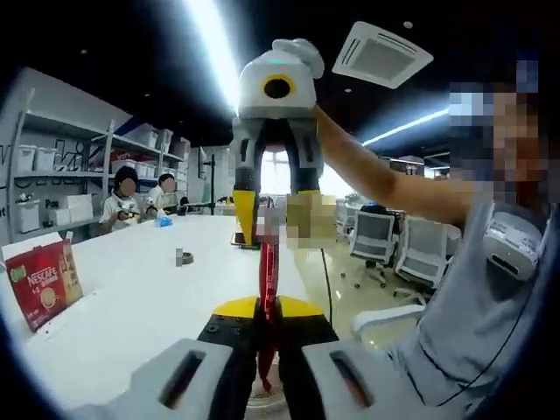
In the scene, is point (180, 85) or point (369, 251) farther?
point (180, 85)

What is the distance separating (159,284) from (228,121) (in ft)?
13.873

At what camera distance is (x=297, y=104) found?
151 millimetres

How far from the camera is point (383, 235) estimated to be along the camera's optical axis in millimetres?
1743

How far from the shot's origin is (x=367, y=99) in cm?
238.0

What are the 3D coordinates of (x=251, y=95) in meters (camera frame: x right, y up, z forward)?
(-0.020, 0.104, 0.141)

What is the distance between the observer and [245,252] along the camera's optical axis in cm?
83.6

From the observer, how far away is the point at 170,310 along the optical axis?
347mm

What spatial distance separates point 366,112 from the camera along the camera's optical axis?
2.868m

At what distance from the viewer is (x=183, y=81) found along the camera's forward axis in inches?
81.11

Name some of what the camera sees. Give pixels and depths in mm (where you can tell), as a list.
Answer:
- white counter [131,297]: 343 mm
- red coffee box [42,282]
- red coffee pouch [268,280]: 116 mm
- cup [262,398]

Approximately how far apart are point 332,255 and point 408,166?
202.2 cm

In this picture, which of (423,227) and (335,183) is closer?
(423,227)

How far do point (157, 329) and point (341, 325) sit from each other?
156.3 centimetres

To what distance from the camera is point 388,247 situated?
5.807ft

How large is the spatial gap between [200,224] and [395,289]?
2275mm

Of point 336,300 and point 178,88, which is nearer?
point 336,300

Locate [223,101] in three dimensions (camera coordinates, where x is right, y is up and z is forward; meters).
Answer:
(-0.950, 2.082, 2.962)
